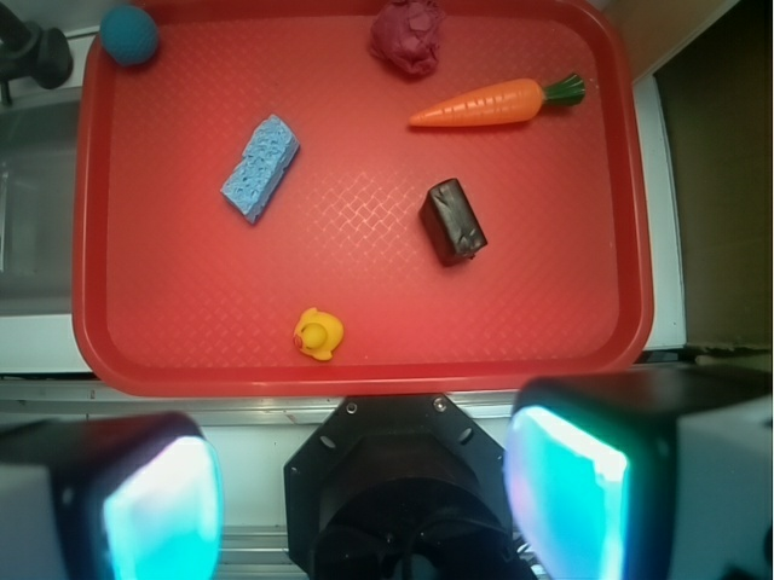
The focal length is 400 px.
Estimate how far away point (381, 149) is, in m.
0.28
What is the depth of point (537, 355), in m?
0.28
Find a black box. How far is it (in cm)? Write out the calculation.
Pixel: (455, 221)
Edges: (432, 186), (466, 258)
Apparent size = √((466 - 432)² + (258 - 186)²) = 80 px
Real size ≈ 4.9 cm
Depth = focal length · real size / apparent size = 400 · 4.9 / 80 = 24.5 cm
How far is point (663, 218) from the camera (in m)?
0.29
